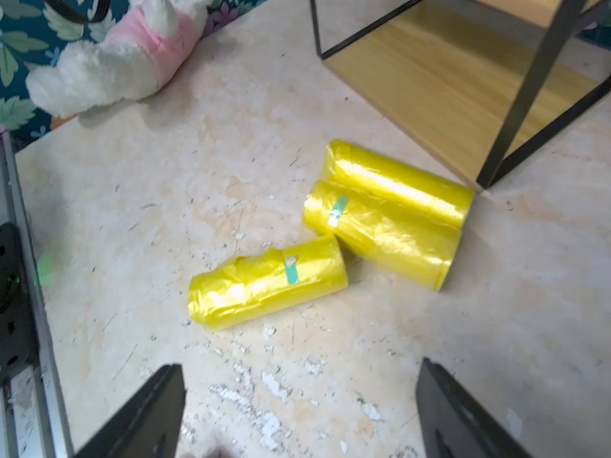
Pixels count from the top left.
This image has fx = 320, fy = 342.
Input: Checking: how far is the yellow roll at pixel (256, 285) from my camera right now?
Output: about 0.268 m
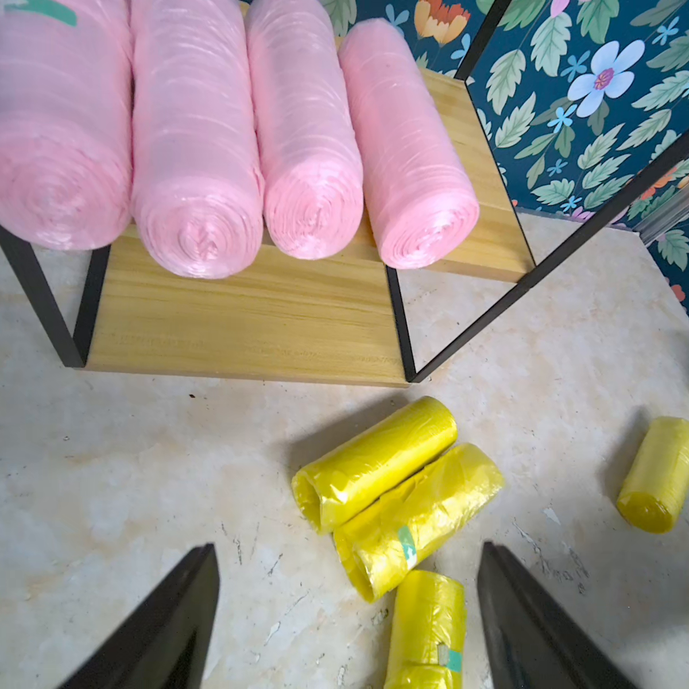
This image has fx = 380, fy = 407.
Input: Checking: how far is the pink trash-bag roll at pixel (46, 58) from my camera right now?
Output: about 0.126 m
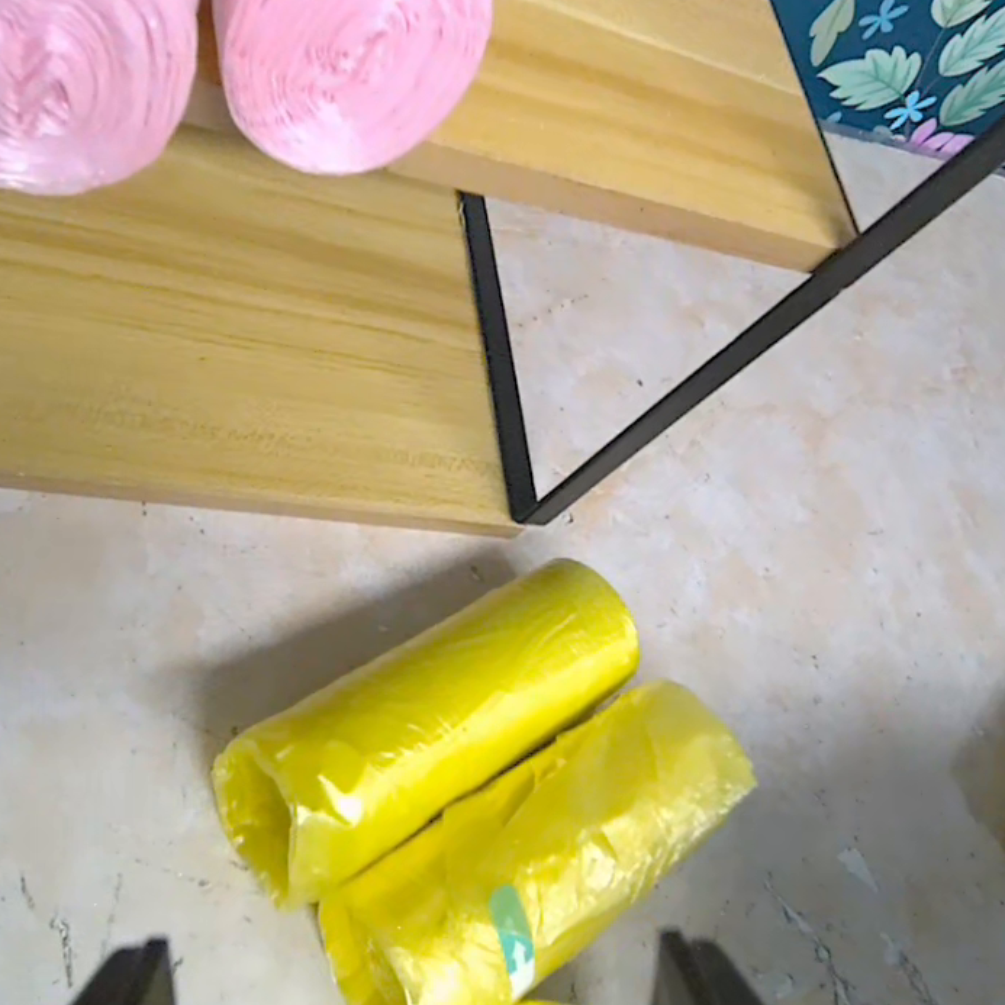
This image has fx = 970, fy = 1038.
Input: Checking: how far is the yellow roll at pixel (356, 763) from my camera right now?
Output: about 0.269 m
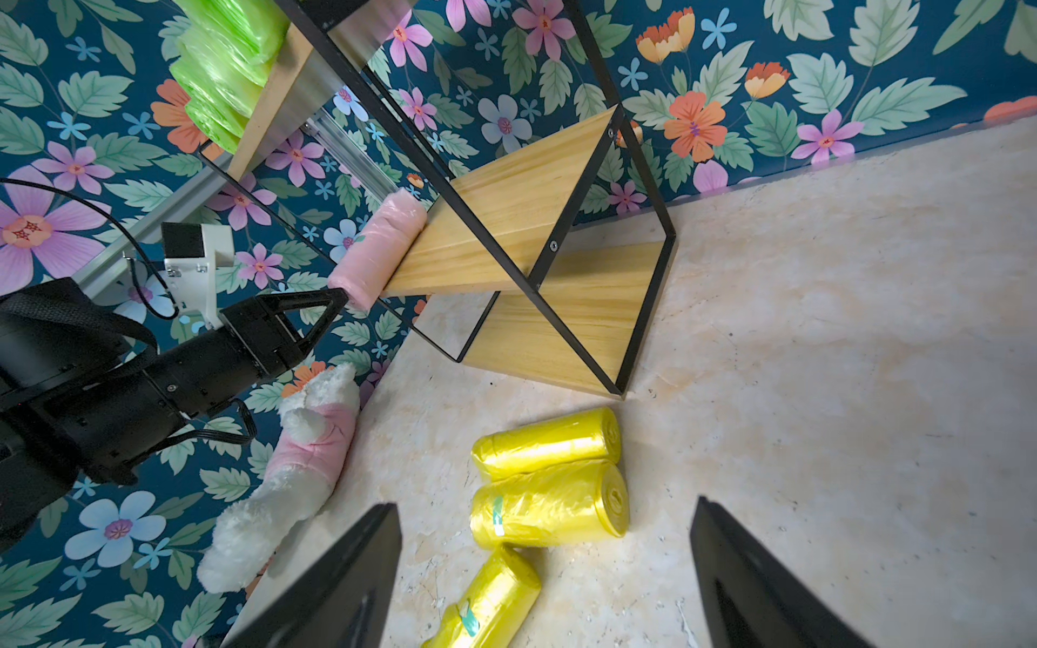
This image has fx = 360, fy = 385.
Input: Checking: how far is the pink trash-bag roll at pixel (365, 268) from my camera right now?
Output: about 0.387 m
